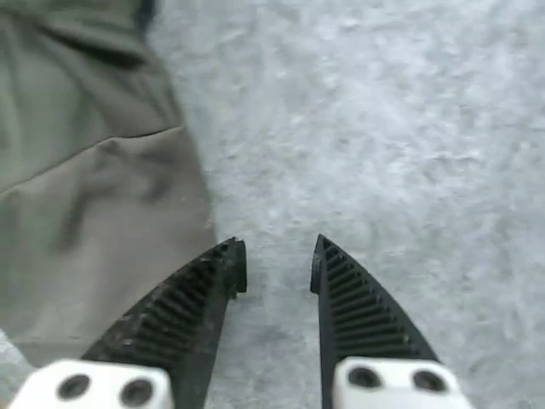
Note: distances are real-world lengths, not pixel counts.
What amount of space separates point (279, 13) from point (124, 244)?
111 mm

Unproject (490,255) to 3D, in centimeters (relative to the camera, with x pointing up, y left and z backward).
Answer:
(-2.3, -9.1, -15.9)

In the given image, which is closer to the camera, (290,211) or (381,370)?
(381,370)

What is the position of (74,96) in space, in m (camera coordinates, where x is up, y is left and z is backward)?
(0.038, 0.072, -0.146)

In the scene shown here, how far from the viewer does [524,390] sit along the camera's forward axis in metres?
0.182

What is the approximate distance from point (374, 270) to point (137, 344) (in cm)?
10.7

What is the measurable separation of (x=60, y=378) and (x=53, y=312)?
0.121 meters

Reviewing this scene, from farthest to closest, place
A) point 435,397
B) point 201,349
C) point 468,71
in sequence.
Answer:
point 468,71
point 201,349
point 435,397

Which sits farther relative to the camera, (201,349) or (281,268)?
(281,268)

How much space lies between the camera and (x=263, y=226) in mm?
159

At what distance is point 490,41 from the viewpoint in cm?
13.5

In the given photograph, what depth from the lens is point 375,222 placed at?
0.514 feet

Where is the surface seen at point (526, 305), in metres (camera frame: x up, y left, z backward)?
(-0.046, -0.111, -0.166)

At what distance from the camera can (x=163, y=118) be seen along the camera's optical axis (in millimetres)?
147

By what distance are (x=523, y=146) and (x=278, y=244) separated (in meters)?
0.101

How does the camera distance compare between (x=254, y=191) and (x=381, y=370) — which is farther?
(x=254, y=191)

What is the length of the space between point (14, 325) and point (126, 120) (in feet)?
0.370

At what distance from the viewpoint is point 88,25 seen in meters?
0.137

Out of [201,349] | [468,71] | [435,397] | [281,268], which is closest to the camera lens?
[435,397]

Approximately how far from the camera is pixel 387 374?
0.247ft

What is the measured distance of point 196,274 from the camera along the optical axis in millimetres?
114

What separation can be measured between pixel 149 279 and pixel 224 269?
0.222 ft

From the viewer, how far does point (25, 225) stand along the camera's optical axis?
0.530ft
